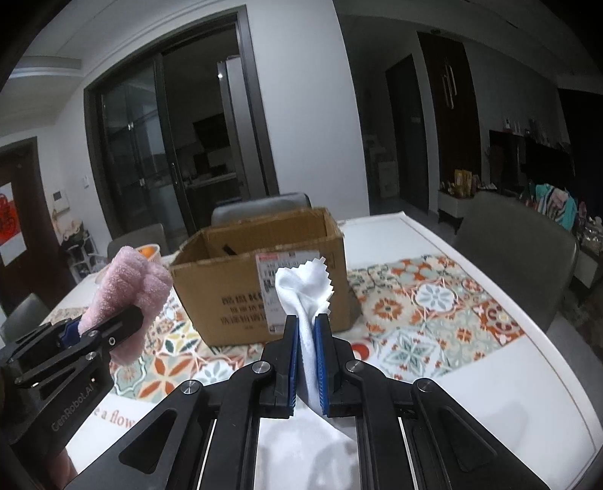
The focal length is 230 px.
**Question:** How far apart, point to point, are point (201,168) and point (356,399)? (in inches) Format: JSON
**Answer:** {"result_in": 159.0}

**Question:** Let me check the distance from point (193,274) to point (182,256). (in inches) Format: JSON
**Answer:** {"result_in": 2.8}

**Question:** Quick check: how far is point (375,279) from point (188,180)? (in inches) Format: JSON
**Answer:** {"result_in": 150.7}

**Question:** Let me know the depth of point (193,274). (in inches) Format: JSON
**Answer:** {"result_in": 10.6}

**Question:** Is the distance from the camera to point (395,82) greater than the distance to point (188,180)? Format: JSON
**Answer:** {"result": false}

